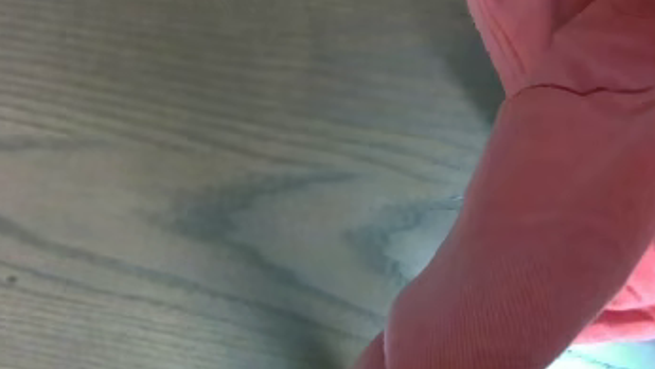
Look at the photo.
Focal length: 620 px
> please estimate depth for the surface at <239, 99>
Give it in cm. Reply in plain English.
The surface at <239, 99> sits 33.0 cm from the camera.
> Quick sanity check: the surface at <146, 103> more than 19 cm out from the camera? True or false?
True
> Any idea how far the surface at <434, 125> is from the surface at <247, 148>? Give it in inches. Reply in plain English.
distance from the surface at <434, 125> to the surface at <247, 148> is roughly 3.9 in
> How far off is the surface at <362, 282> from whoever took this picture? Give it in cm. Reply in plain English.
Seen from the camera, the surface at <362, 282> lies at a depth of 32.0 cm.
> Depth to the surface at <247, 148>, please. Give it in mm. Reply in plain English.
The distance between the lens and the surface at <247, 148> is 333 mm.
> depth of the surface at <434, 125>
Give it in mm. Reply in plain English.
Seen from the camera, the surface at <434, 125> lies at a depth of 295 mm.
